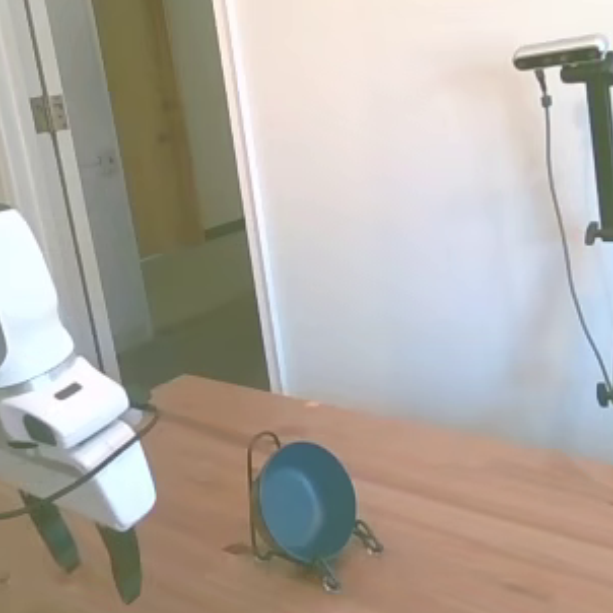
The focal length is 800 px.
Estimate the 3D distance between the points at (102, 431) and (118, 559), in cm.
12.5
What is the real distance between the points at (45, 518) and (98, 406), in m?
0.180
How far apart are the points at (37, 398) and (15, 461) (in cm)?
11.1
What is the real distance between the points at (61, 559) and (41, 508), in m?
0.056
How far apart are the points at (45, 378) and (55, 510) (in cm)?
17.3
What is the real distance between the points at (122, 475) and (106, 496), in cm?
1.8
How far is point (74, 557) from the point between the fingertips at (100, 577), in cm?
4.1
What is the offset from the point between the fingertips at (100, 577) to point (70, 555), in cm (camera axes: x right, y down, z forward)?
-3.3, -1.3, 2.1
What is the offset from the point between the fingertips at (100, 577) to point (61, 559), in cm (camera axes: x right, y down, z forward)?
-3.9, -1.1, 1.5
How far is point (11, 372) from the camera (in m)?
0.591
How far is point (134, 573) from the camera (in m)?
0.671
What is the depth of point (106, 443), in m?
0.592
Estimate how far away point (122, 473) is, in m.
0.595
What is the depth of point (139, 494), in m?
0.605
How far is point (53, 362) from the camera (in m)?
0.607
